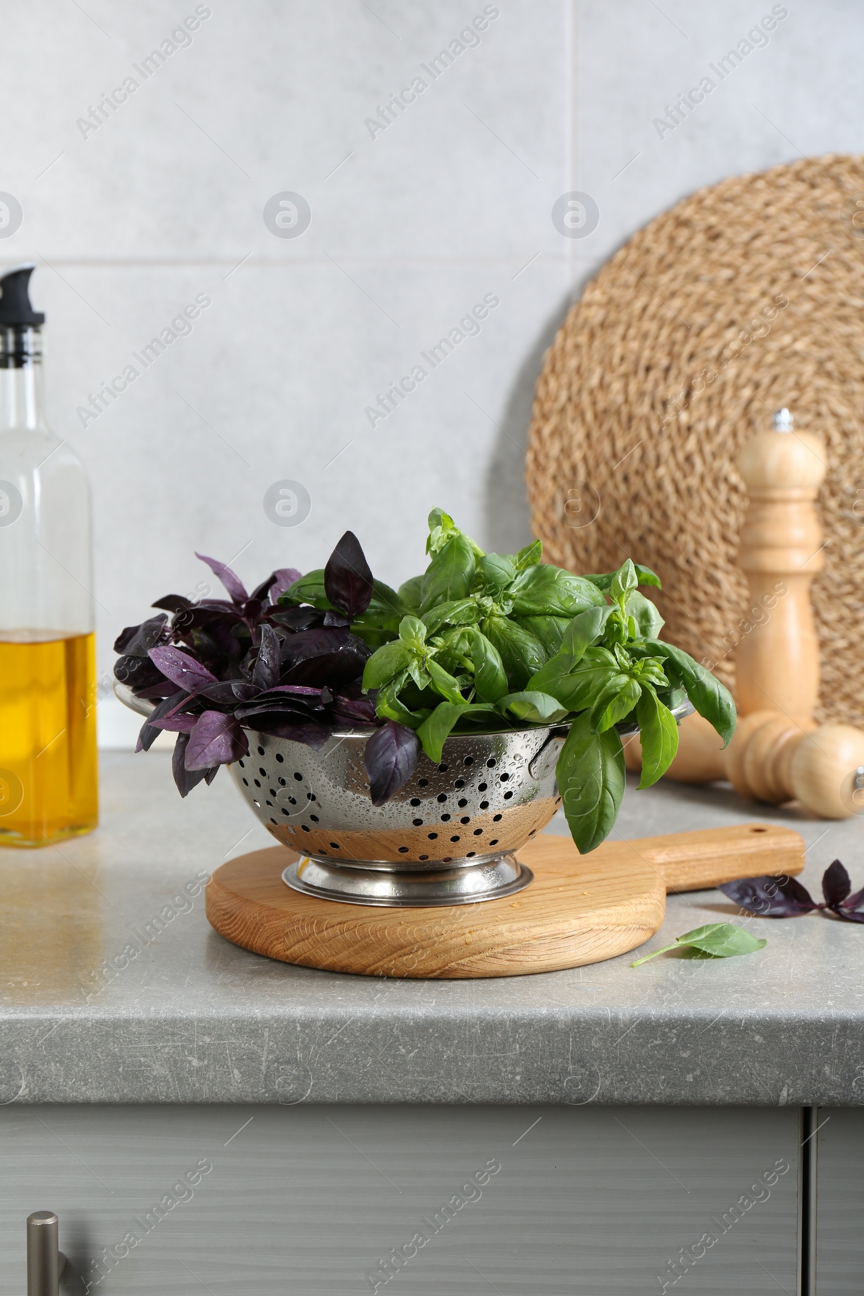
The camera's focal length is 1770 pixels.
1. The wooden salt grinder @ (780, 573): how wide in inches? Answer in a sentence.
The real-world width of the wooden salt grinder @ (780, 573) is close to 1.8 inches.
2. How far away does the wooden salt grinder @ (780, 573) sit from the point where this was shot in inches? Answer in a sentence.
From where the picture was taken, the wooden salt grinder @ (780, 573) is about 40.5 inches away.
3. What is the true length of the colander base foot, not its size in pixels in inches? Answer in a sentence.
In the real world, the longest dimension of the colander base foot is about 4.1 inches.
